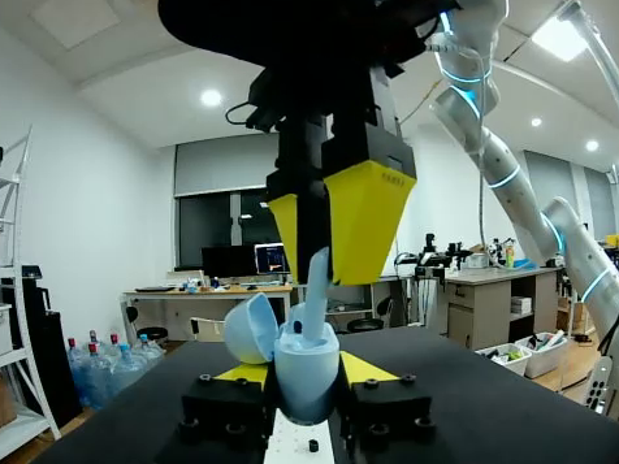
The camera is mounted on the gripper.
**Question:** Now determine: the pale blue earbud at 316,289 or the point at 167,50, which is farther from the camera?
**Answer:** The point at 167,50 is further away.

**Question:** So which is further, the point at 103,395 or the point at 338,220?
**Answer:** My answer is the point at 103,395.

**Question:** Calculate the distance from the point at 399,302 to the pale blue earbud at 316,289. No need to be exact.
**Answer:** Roughly 2.69 meters.

